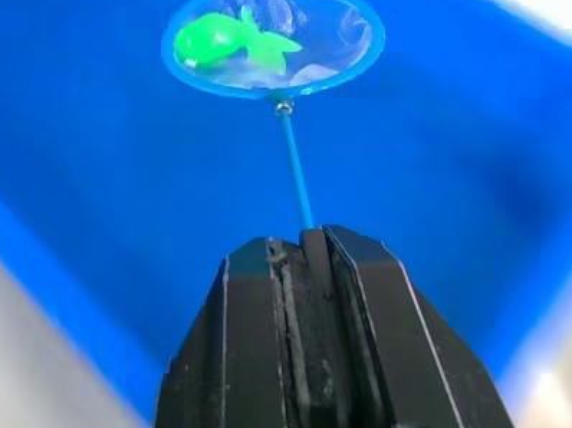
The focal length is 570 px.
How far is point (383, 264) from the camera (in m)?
0.073
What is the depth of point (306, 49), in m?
0.212
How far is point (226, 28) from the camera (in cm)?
21.4
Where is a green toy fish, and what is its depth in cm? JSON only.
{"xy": [214, 36], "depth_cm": 21.1}
